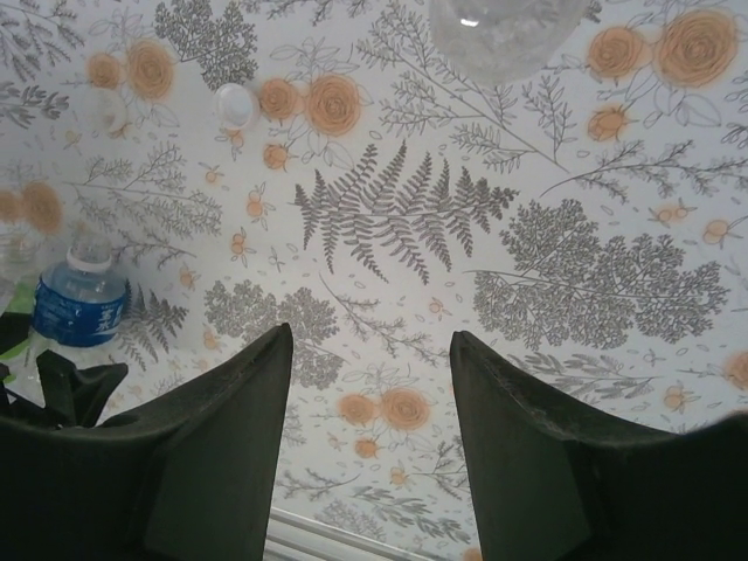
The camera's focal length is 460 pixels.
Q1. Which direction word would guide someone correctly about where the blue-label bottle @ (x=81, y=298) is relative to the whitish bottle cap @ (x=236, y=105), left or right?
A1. left

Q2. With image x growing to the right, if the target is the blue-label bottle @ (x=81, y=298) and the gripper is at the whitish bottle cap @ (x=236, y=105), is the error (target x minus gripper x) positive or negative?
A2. negative

